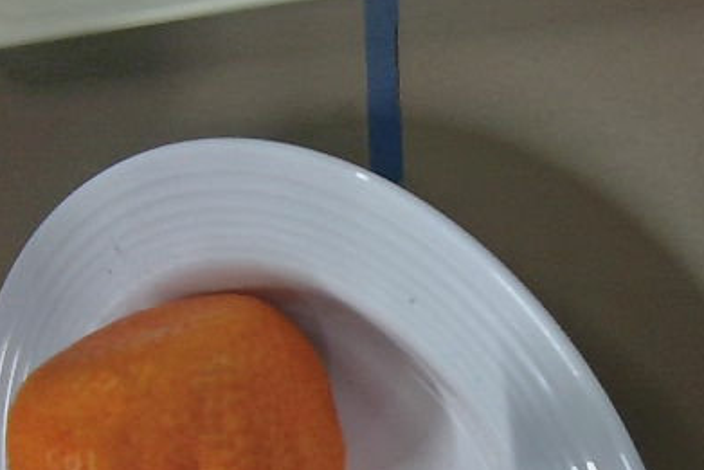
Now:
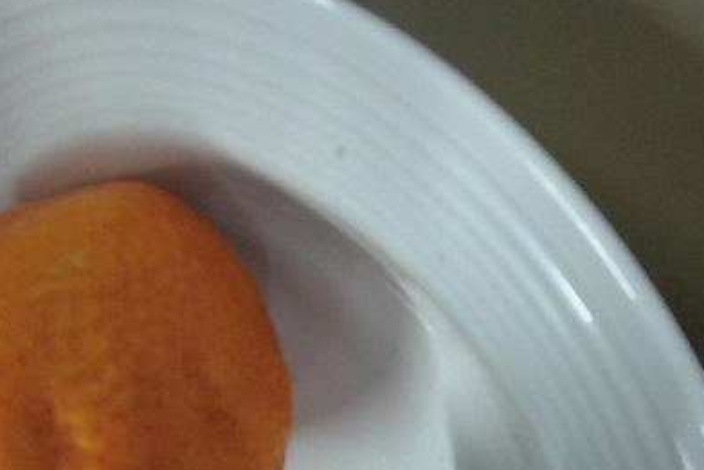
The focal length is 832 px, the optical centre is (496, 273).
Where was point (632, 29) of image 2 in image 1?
[616, 226]
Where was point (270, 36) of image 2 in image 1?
[366, 214]
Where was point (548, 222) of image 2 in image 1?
[549, 362]
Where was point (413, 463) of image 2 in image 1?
out of view
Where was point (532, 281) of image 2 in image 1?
[535, 400]
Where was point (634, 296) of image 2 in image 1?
[604, 417]
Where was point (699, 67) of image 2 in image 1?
[660, 257]
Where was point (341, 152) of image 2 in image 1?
[408, 297]
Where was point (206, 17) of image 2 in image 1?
[320, 194]
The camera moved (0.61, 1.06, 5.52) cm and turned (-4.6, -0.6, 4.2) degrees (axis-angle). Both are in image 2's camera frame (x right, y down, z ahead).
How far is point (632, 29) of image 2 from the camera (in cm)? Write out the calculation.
In image 1: (616, 226)
Lens distortion: small
Without the rotation = (616, 226) rotated by (4.6, 0.6, -4.2) degrees = (620, 149)
Parallax in y = 149 - 29 = 120 px
Pixels from centre = 149 - 273 = -124 px
Depth = (focal length × move down - pixels from centre × move ahead) / parallax = (832 × 1.06 - (-124) × 5.52) / 120 = (881.92 - (-684.48)) / 120 = 1566.4 / 120 = 13.1 cm
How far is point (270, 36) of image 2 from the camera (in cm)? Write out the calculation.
In image 1: (366, 214)
Lens distortion: small
Without the rotation = (366, 214) rotated by (4.6, 0.6, -4.2) degrees = (367, 156)
Parallax in y = 156 - 36 = 120 px
Pixels from centre = 156 - 273 = -117 px
Depth = (focal length × move down - pixels from centre × move ahead) / parallax = (832 × 1.06 - (-117) × 5.52) / 120 = (881.92 - (-645.84)) / 120 = 1527.76 / 120 = 12.7 cm
